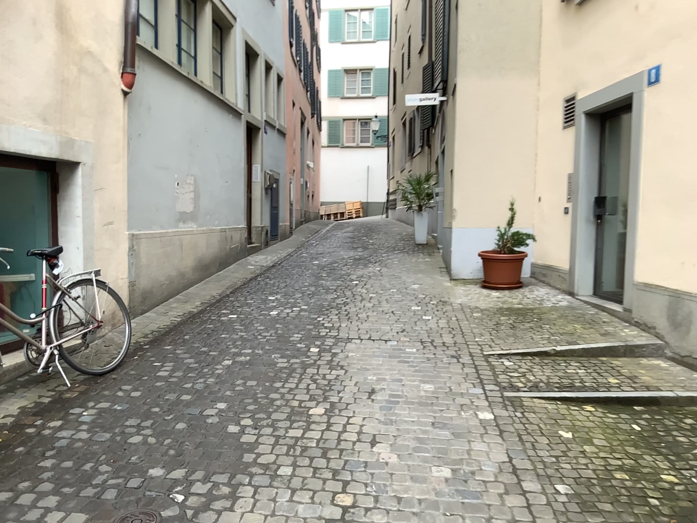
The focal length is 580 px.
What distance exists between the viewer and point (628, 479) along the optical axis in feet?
9.25

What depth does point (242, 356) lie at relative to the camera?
4566 mm

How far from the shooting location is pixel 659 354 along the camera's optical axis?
15.5ft

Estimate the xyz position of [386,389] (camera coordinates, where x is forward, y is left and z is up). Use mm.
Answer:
(3859, -292, -851)

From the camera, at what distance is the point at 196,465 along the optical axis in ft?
9.34

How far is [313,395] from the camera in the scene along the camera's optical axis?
375 centimetres

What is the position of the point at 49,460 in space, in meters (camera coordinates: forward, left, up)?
(2.86, 1.45, -0.98)

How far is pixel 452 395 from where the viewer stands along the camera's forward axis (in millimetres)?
3789

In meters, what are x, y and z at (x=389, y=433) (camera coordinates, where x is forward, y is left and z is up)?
(3.21, -0.26, -0.95)

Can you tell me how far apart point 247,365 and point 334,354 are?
2.31 feet

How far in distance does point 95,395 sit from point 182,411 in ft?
2.21

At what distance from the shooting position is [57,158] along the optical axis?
4.29 m

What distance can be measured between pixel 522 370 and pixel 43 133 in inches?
152

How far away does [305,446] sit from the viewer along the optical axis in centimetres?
304

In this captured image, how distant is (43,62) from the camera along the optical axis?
411cm

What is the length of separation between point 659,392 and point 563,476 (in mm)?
1523

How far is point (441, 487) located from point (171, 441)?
1438mm
